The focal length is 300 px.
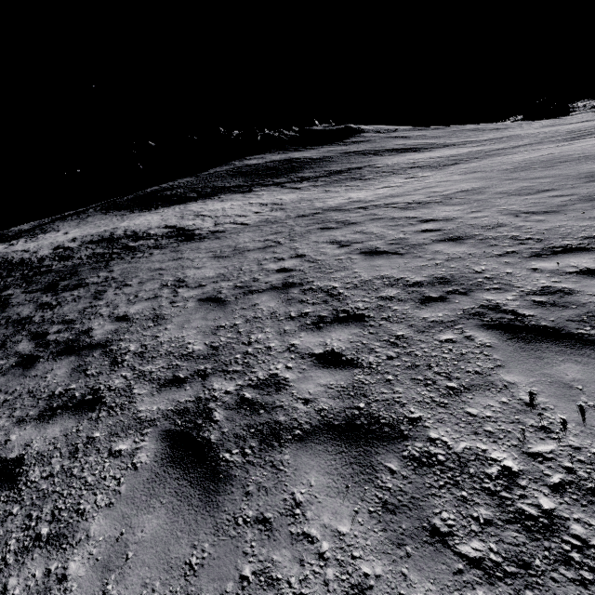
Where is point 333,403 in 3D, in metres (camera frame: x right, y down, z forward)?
(0.39, 1.16, 3.24)

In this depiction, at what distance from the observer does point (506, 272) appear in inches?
195

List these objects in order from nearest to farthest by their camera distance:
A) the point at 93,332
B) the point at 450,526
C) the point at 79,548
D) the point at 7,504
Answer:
the point at 450,526 < the point at 79,548 < the point at 7,504 < the point at 93,332

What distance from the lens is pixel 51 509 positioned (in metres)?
2.91

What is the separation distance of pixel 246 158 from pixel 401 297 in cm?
5917

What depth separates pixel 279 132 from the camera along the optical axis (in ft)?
239

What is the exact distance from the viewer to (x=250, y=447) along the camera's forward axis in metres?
2.99

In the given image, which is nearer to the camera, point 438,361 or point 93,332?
point 438,361

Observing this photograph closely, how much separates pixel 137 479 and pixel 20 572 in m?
0.96

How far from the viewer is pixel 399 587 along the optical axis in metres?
1.82

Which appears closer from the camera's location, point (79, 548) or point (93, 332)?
point (79, 548)

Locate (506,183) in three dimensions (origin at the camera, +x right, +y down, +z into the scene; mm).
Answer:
(8282, -4519, 11805)

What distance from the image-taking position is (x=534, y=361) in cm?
314

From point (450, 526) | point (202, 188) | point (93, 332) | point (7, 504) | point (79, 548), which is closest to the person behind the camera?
point (450, 526)

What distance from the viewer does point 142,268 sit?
38.7 feet

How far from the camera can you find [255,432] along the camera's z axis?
314 centimetres

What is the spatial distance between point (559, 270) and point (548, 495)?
396cm

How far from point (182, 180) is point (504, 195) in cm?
4494

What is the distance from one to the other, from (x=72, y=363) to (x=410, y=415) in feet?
20.2

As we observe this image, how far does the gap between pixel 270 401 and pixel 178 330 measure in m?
3.12

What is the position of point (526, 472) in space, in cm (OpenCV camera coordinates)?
(170, 130, 221)

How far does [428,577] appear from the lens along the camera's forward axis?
1827mm

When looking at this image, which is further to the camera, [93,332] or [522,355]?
[93,332]
